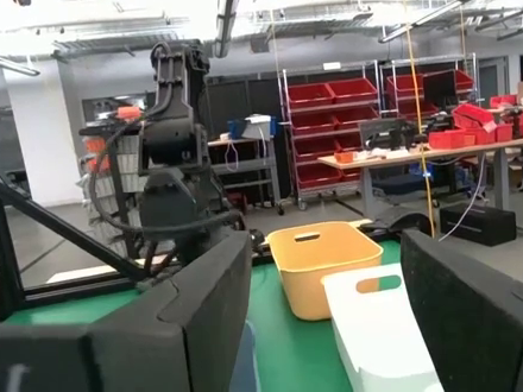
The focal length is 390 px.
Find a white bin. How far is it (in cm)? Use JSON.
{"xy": [377, 334], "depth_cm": 40.9}
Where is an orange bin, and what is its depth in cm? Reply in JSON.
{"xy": [319, 250], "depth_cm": 65.4}
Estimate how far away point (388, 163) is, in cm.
250.8
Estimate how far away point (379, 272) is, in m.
0.459
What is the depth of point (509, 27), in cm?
498.6
